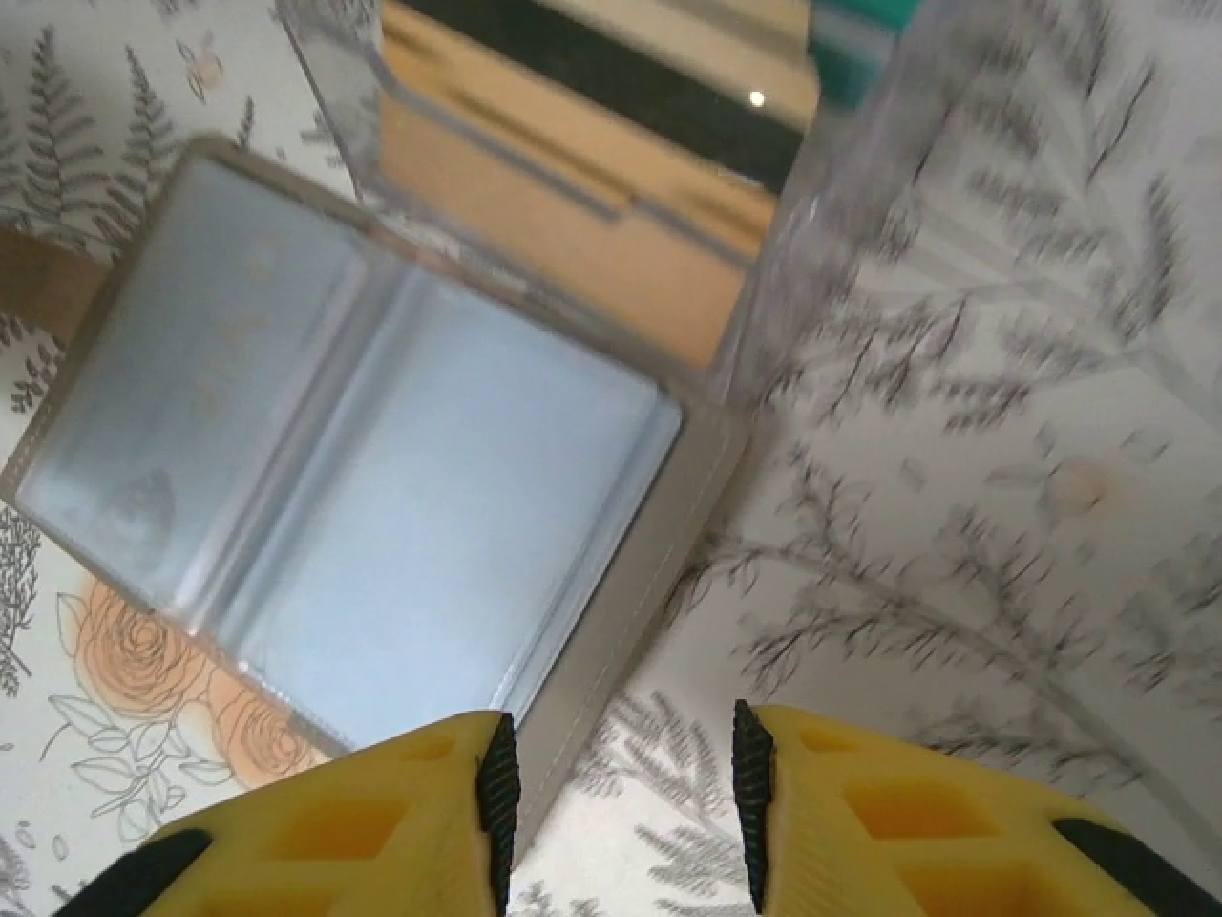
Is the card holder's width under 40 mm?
No
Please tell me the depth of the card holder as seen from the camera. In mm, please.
152 mm
